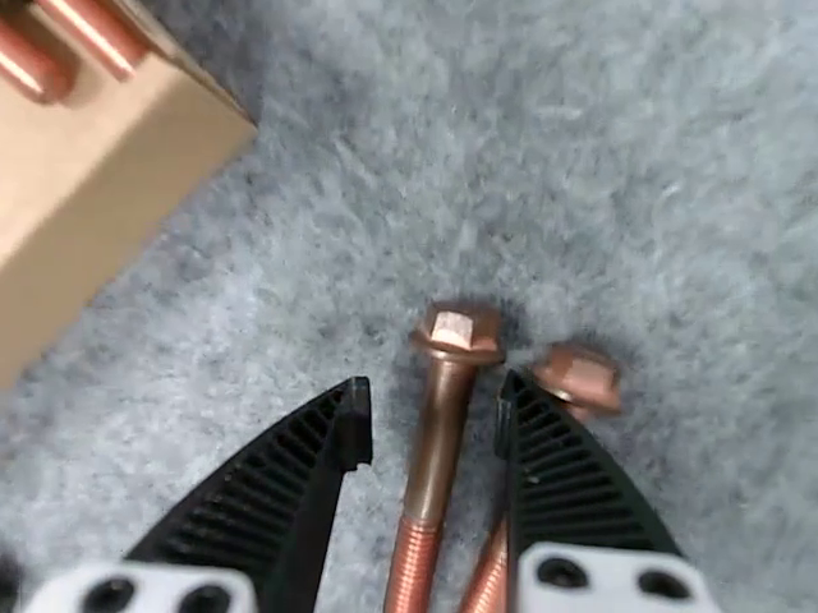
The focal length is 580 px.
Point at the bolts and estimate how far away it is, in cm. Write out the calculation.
Location: (441, 422)
Endpoints: (435, 569), (462, 303)
Apparent span = √((462 − 435)² + (569 − 303)²) = 267 px
True span ≈ 6.1 cm
Depth = focal length × true span / apparent span = 580 × 6.1 / 267 = 13.3 cm
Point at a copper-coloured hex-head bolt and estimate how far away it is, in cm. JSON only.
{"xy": [450, 335], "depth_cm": 12.1}
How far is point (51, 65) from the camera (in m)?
0.128
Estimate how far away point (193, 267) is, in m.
0.133
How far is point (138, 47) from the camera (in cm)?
12.0
